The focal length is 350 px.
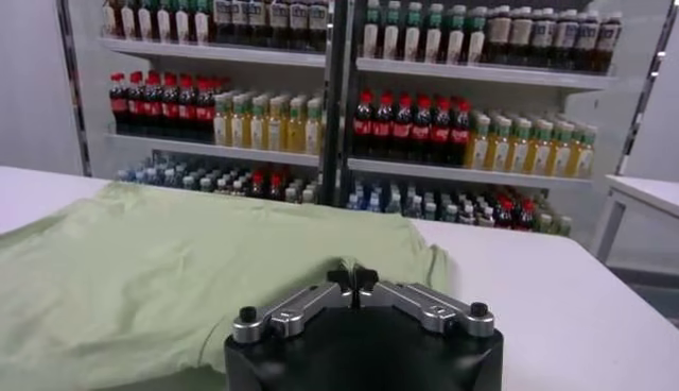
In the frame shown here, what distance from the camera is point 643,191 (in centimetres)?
96.2

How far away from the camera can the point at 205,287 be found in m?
0.394

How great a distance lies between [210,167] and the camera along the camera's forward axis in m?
1.619

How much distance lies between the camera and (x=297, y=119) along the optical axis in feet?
4.379

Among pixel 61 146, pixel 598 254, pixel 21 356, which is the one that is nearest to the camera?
pixel 21 356

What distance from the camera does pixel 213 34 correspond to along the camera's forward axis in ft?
4.285

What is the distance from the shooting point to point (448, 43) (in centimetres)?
123.3

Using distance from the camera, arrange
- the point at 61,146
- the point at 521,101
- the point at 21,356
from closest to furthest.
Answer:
1. the point at 21,356
2. the point at 521,101
3. the point at 61,146

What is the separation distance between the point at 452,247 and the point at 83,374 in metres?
0.459

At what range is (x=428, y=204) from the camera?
1346mm

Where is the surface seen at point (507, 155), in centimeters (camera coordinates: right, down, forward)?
(60.9, -16.9, 128.1)

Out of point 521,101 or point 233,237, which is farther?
point 521,101

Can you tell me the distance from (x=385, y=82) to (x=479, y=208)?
0.651 meters

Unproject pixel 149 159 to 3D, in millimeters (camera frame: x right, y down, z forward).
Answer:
(-904, -196, 1633)

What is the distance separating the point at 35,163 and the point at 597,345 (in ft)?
9.666

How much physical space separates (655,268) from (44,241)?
2.683 metres

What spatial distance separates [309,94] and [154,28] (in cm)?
64.4

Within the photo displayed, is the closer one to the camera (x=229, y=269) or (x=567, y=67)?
(x=229, y=269)

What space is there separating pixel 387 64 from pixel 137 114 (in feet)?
3.274

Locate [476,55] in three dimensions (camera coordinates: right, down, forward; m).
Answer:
(0.475, -0.512, 1.223)

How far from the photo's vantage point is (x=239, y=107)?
1.345 meters

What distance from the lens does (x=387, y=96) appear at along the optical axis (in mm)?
1318
